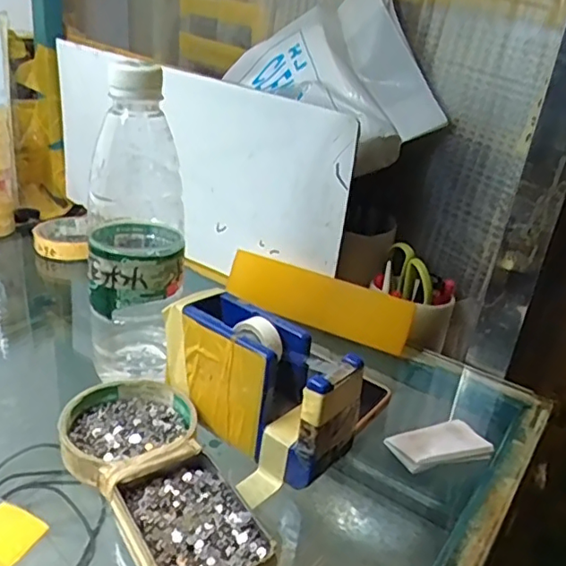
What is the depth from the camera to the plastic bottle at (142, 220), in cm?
39.5
